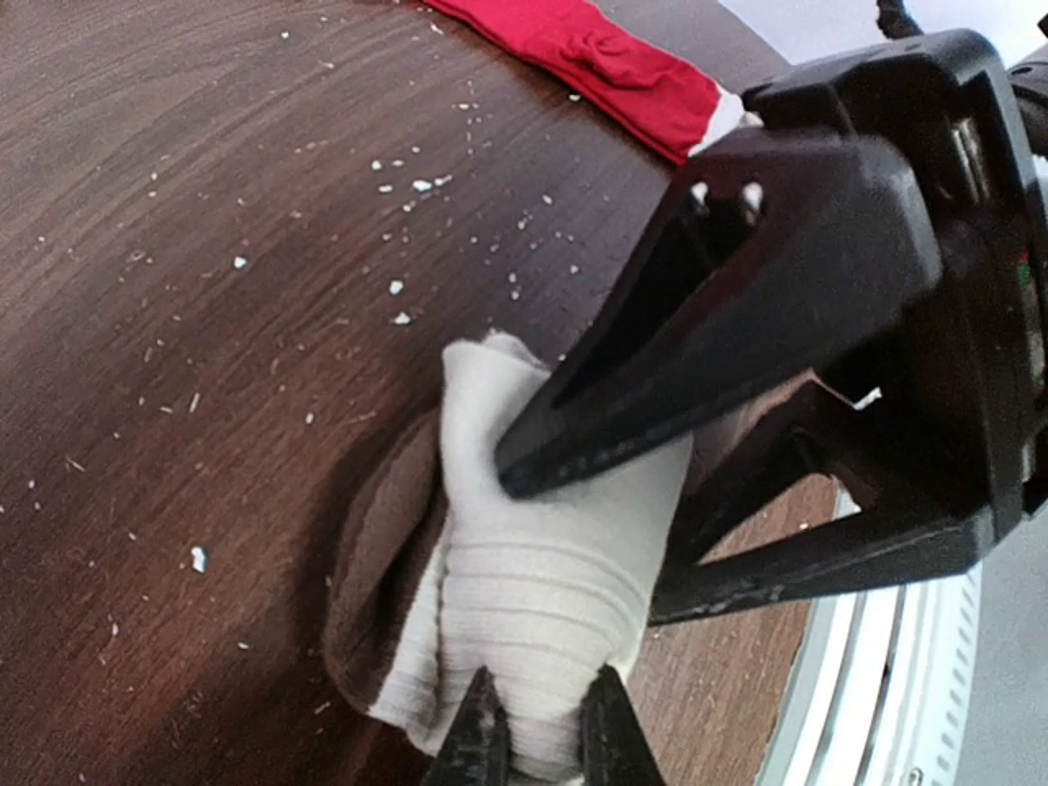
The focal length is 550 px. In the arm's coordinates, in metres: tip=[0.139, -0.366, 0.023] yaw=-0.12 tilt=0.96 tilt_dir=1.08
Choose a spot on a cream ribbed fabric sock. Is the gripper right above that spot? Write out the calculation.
Cream ribbed fabric sock: pixel (533, 593)
Where the gripper would land: (544, 690)
Gap right in the image ≈ -0.009 m
Gap up in the image ≈ 0.017 m
Image right, in the arm's axes = (cos(yaw), sin(yaw)) = (cos(-0.12), sin(-0.12)) = (0.993, -0.120)
Image up, in the arm's axes = (-sin(yaw), cos(yaw)) = (0.120, 0.993)
Move = gap right · image right + gap up · image up = -0.009 · (0.993, -0.120) + 0.017 · (0.120, 0.993) = (-0.007, 0.018) m
Target = tip + move = (0.139, -0.366) + (-0.007, 0.018) = (0.132, -0.348) m
Distance to move = √((-0.007)² + 0.018²) = 0.019 m
Lined up (within 0.02 m)? 0.019 < 0.02, so yes
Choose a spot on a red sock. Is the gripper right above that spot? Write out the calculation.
Red sock: pixel (657, 94)
Where the gripper would land: (544, 690)
Gap right in the image ≈ 0.069 m
Gap up in the image ≈ 0.245 m
Image right, in the arm's axes = (cos(yaw), sin(yaw)) = (cos(-0.12), sin(-0.12)) = (0.993, -0.120)
Image up, in the arm's axes = (-sin(yaw), cos(yaw)) = (0.120, 0.993)
Move = gap right · image right + gap up · image up = 0.069 · (0.993, -0.120) + 0.245 · (0.120, 0.993) = (0.098, 0.235) m
Target = tip + move = (0.139, -0.366) + (0.098, 0.235) = (0.237, -0.131) m
Distance to move = √(0.098² + 0.235²) = 0.255 m
Lined up (within 0.02 m)? 0.255 ≥ 0.02, so no
